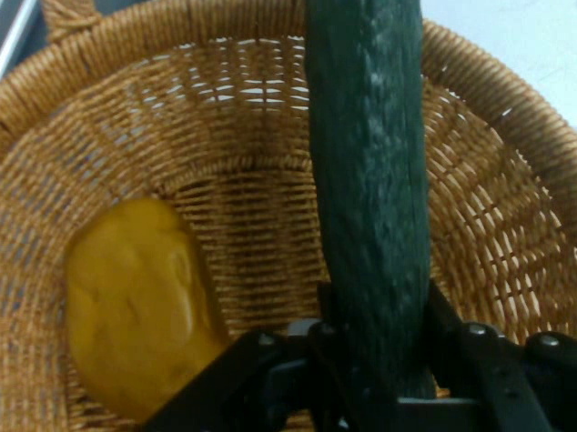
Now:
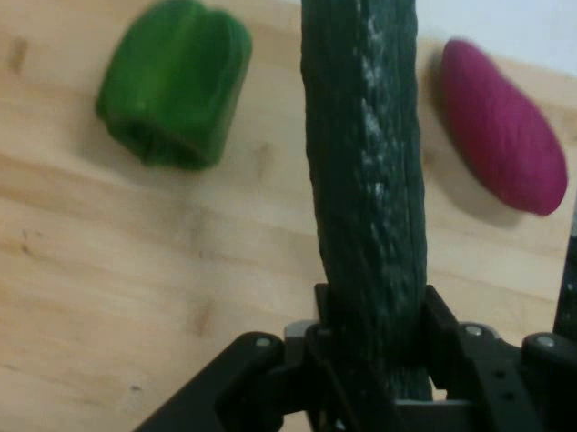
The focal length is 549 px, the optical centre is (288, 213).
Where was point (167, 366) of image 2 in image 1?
out of view
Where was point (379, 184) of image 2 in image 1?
moved
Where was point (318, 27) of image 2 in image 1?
moved
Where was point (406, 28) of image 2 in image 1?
moved
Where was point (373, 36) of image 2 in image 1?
moved
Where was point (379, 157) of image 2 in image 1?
moved
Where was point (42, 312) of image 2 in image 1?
out of view
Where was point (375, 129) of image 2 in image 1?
moved
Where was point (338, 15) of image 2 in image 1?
moved
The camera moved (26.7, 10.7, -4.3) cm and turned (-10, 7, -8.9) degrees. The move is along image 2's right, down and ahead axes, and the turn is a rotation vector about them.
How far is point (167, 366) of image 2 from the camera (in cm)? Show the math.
In image 1: out of view, so can't triangulate
Depth by eye: about 30.9 cm
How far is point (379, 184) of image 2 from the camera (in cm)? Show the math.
In image 1: it moved, so can't triangulate
Depth by eye: about 14.3 cm
